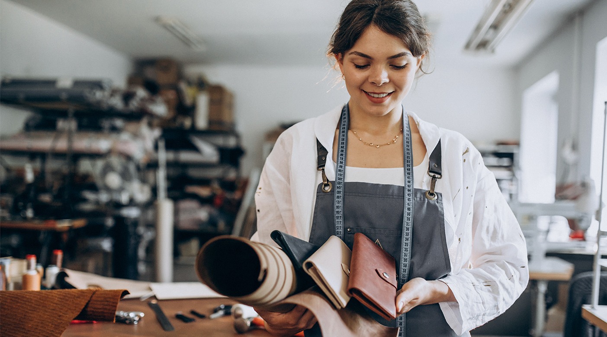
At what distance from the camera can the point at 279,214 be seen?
1057 mm

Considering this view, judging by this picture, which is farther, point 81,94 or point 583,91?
point 583,91

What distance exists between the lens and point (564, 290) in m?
2.96

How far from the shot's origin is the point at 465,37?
4.98m

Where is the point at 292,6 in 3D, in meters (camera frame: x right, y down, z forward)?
(-0.11, -1.71, 4.15)

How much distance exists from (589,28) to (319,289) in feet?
15.2

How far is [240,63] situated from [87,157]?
3139 millimetres

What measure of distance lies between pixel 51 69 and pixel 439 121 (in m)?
5.50

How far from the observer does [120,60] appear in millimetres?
6059

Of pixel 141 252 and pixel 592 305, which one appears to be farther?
pixel 141 252

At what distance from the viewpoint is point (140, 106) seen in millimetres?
3979

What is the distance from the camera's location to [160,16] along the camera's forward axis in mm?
4492

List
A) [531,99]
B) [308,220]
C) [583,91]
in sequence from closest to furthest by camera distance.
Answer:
1. [308,220]
2. [583,91]
3. [531,99]

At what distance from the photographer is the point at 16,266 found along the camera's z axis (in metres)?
1.47

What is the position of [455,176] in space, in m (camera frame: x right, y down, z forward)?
(0.37, 0.02, 0.96)

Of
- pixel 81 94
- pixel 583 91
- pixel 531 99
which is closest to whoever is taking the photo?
pixel 81 94

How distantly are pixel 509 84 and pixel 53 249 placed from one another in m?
6.59

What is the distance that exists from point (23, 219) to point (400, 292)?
11.6 feet

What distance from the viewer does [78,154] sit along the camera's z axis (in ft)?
13.6

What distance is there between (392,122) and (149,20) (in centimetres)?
445

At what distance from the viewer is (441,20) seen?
14.1 ft

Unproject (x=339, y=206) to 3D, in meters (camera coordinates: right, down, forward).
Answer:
(0.09, 0.09, 0.95)

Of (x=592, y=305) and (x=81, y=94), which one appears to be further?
(x=81, y=94)
